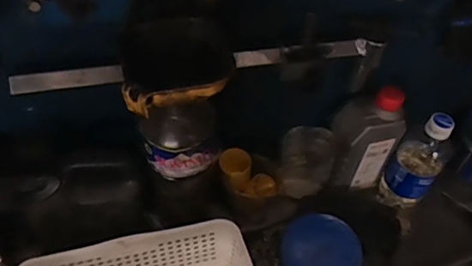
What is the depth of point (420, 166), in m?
0.639
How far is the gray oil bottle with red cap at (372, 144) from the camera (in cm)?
66.9
